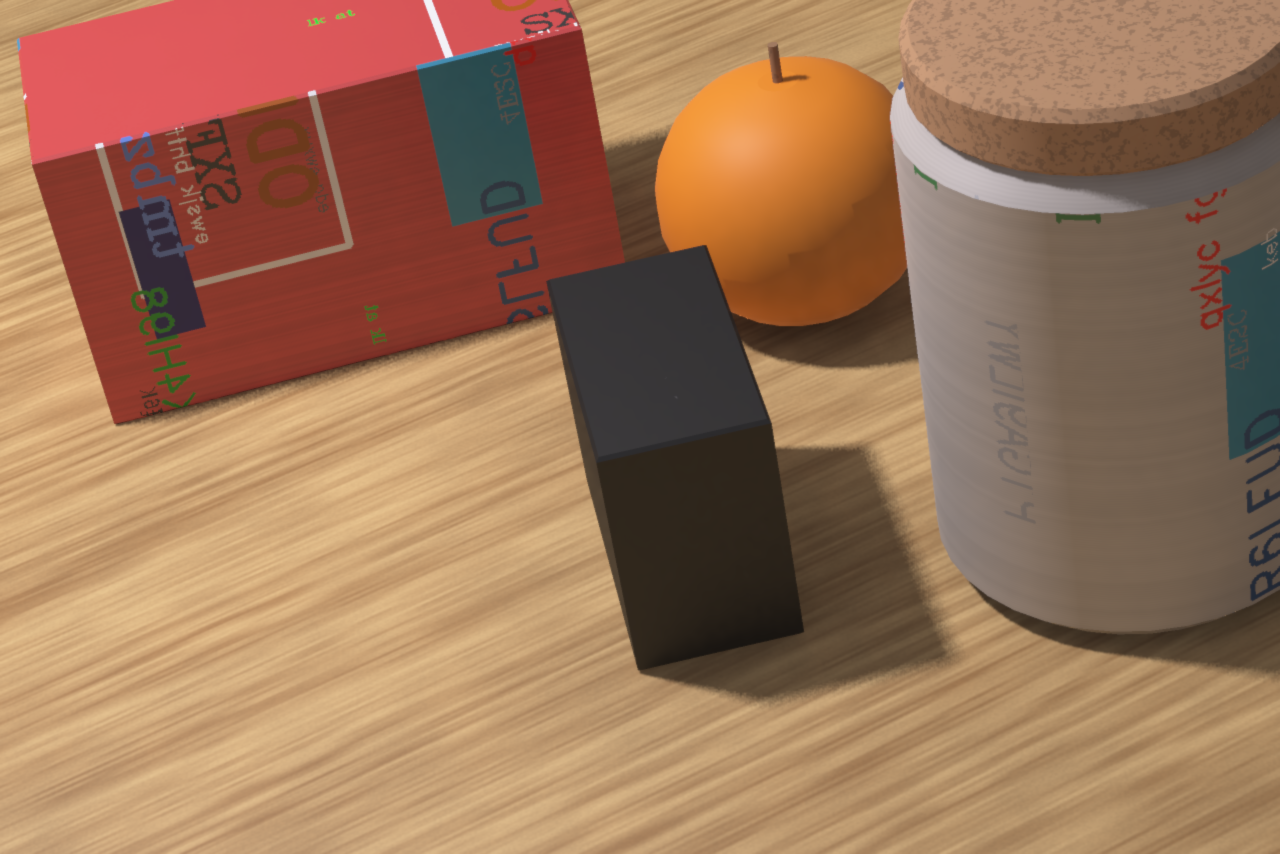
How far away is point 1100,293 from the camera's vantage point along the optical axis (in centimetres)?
57.9

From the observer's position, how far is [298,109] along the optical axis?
28.43 inches

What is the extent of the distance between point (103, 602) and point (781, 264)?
18.0 centimetres

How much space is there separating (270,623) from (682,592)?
10.5 centimetres

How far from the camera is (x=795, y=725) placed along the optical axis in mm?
631

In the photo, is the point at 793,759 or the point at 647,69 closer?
the point at 793,759

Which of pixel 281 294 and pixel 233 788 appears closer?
pixel 233 788

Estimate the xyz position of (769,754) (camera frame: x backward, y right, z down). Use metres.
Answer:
(-0.625, 0.027, 0.069)

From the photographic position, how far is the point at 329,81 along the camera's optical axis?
2.374ft

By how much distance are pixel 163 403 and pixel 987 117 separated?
27.3cm

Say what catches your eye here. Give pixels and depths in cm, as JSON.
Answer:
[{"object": "box", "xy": [677, 457], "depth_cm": 62.1}]

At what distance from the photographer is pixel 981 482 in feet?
2.054

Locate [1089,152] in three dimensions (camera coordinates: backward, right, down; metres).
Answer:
(-0.564, 0.085, -0.052)

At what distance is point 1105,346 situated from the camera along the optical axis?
1.925 ft

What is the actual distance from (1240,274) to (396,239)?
24.5 cm

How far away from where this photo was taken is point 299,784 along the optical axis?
2.099 feet

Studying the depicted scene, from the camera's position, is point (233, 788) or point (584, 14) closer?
point (233, 788)

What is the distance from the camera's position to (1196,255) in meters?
0.575
